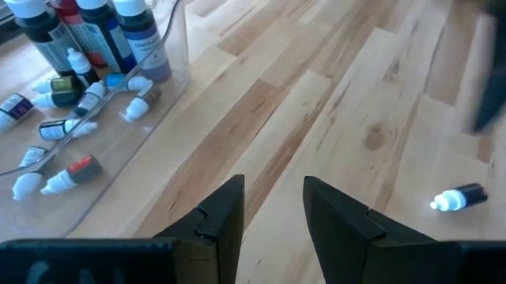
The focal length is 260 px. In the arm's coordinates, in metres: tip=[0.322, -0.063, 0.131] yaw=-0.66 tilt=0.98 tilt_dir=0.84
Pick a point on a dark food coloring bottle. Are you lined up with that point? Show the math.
Dark food coloring bottle: pixel (37, 20)
Going straight down, the gripper lands at: (252, 257)
Offset right in the image ≈ -0.214 m
Offset up in the image ≈ 0.189 m
Image right, in the arm's axes = (cos(yaw), sin(yaw)) = (cos(-0.66), sin(-0.66)) = (0.790, -0.613)
Image up, in the arm's axes = (-sin(yaw), cos(yaw)) = (0.613, 0.790)
Move = offset right × image right + offset up × image up = -0.214 × (0.790, -0.613) + 0.189 × (0.613, 0.790) = (-0.053, 0.280) m
Target = tip + move = (0.322, -0.063) + (-0.053, 0.280) = (0.269, 0.217) m
Distance to move = √((-0.053)² + 0.280²) = 0.285 m
Lined up (within 0.02 m)? 0.285 ≥ 0.02, so no
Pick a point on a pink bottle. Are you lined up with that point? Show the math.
Pink bottle: pixel (69, 14)
Going straight down, the gripper lands at: (252, 257)
Offset right in the image ≈ -0.192 m
Offset up in the image ≈ 0.205 m
Image right, in the arm's axes = (cos(yaw), sin(yaw)) = (cos(-0.66), sin(-0.66)) = (0.790, -0.613)
Image up, in the arm's axes = (-sin(yaw), cos(yaw)) = (0.613, 0.790)
Move = offset right × image right + offset up × image up = -0.192 × (0.790, -0.613) + 0.205 × (0.613, 0.790) = (-0.026, 0.280) m
Target = tip + move = (0.322, -0.063) + (-0.026, 0.280) = (0.296, 0.217) m
Distance to move = √((-0.026)² + 0.280²) = 0.281 m
Lined up (within 0.02 m)? 0.281 ≥ 0.02, so no
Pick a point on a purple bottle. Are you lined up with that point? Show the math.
Purple bottle: pixel (137, 23)
Going straight down, the gripper lands at: (252, 257)
Offset right in the image ≈ -0.120 m
Offset up in the image ≈ 0.190 m
Image right, in the arm's axes = (cos(yaw), sin(yaw)) = (cos(-0.66), sin(-0.66)) = (0.790, -0.613)
Image up, in the arm's axes = (-sin(yaw), cos(yaw)) = (0.613, 0.790)
Move = offset right × image right + offset up × image up = -0.120 × (0.790, -0.613) + 0.190 × (0.613, 0.790) = (0.022, 0.224) m
Target = tip + move = (0.322, -0.063) + (0.022, 0.224) = (0.344, 0.161) m
Distance to move = √(0.022² + 0.224²) = 0.225 m
Lined up (within 0.02 m)? 0.225 ≥ 0.02, so no
